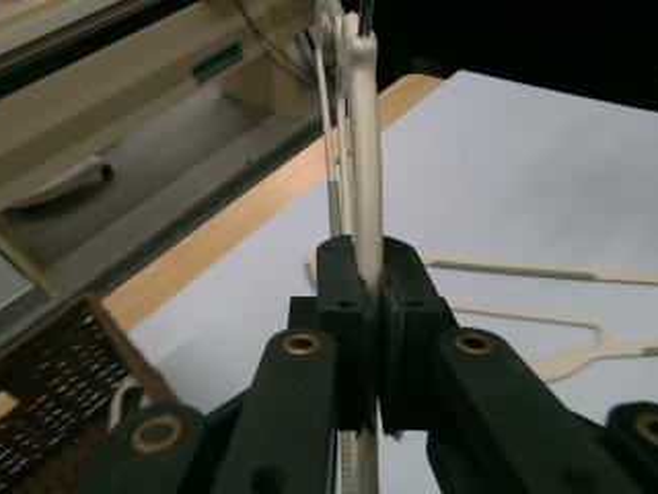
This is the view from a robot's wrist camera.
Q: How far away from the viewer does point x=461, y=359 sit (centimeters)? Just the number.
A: 7.0
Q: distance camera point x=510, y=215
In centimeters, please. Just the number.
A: 49.3
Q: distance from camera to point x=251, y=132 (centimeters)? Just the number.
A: 191.0
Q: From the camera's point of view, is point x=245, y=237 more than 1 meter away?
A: no
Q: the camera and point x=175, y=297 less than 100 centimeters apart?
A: yes
